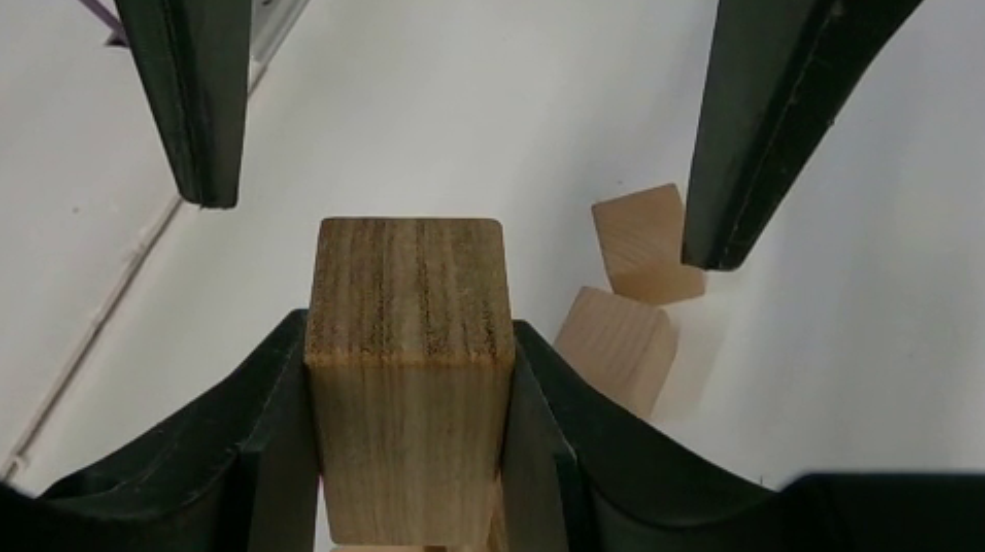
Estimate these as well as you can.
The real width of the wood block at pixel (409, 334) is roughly 2.9 centimeters.
